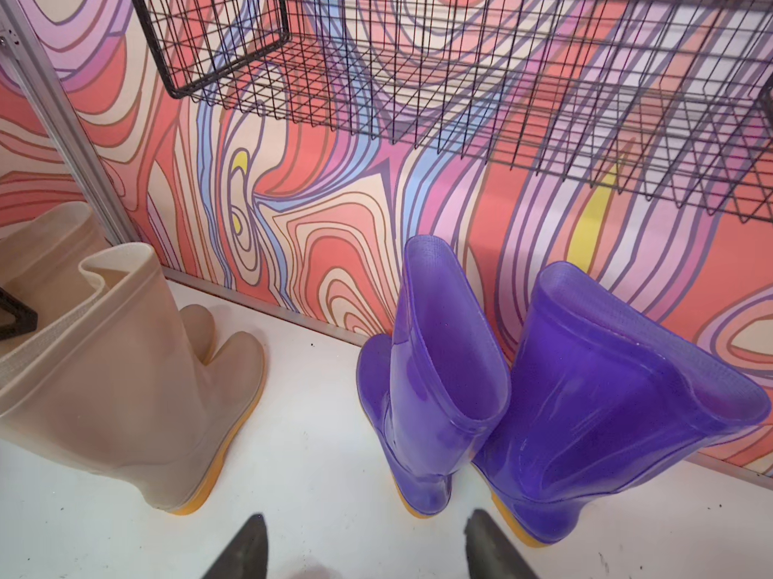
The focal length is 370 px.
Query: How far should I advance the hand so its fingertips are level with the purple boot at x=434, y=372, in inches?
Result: 5.1
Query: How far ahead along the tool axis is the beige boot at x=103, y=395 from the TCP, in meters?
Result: 0.166
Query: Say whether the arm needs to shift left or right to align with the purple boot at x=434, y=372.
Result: right
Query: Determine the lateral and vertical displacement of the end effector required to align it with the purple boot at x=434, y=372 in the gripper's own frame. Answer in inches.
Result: right 1.5, down 1.5
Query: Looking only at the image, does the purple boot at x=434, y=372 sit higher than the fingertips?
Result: yes
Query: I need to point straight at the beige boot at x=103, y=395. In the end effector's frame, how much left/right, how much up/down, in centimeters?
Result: left 20.9, down 8.5
